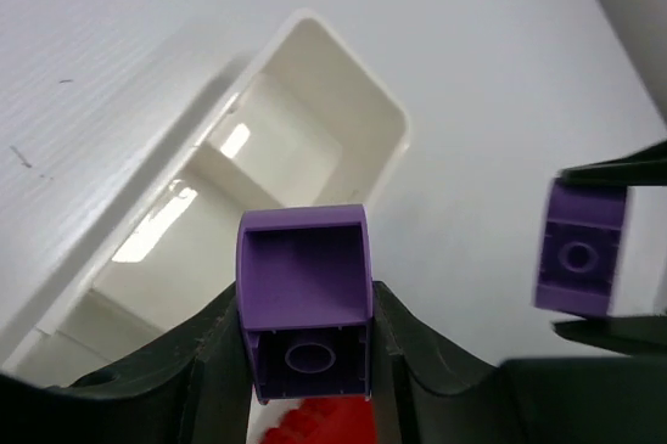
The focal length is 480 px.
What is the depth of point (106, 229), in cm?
24.1
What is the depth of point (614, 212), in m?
0.190
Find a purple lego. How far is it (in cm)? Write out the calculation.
Position in the image: (302, 258)
Opposite edges: (298, 209), (311, 395)
Apparent size = √((311 − 298)² + (395 − 209)²) = 186 px
True size ≈ 5.4 cm
Depth = focal length × true size / apparent size = 480 × 5.4 / 186 = 13.9 cm
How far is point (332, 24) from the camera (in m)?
0.333
